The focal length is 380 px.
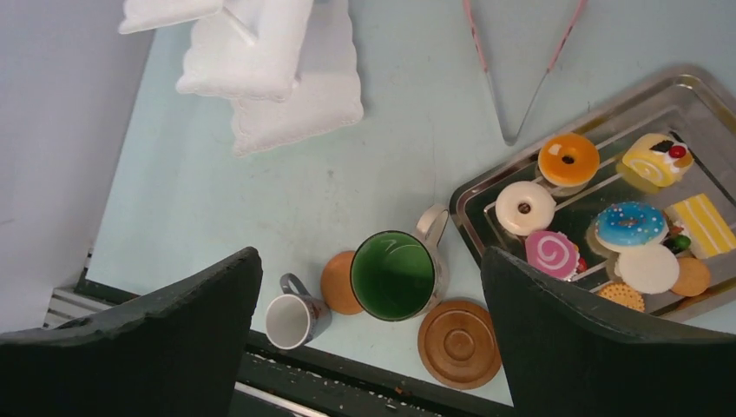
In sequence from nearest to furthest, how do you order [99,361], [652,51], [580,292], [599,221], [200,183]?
[99,361]
[580,292]
[599,221]
[652,51]
[200,183]

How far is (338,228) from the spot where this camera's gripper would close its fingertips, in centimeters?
43.1

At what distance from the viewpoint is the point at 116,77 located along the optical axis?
0.823 m

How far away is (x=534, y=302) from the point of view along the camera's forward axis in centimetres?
10.0

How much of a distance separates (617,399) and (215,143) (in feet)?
2.377

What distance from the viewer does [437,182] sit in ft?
1.767

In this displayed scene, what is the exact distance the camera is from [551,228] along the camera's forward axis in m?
0.475

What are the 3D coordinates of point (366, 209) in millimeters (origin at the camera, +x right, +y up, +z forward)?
(-7, -1, 568)

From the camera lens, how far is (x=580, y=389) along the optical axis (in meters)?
0.079

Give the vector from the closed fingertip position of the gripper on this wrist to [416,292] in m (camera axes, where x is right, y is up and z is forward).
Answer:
(0.057, -0.087, 0.323)

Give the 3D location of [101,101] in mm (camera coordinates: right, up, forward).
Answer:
(-585, 234, 802)

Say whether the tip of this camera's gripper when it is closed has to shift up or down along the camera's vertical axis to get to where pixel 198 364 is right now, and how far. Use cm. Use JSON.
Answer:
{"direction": "down", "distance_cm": 2.3}

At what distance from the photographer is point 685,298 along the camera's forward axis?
16.40 inches

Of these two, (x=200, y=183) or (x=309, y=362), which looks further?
(x=200, y=183)

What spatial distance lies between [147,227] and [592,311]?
2.595 feet

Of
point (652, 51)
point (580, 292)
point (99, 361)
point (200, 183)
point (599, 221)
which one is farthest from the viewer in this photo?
point (200, 183)

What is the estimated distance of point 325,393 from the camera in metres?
0.533

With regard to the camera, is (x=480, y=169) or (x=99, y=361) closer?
(x=99, y=361)

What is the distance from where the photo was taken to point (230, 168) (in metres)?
0.670

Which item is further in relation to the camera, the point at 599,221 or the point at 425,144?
the point at 425,144

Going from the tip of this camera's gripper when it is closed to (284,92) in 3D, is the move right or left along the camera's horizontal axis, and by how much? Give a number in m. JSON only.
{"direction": "left", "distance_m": 0.114}

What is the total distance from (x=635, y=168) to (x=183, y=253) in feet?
2.317

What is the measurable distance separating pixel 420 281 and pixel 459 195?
131 millimetres

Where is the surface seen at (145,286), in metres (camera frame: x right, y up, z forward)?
(-0.421, -0.144, 0.691)

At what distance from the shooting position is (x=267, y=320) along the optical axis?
494 mm

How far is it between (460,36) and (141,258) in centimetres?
68.6

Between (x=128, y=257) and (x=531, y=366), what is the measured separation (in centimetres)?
79.8
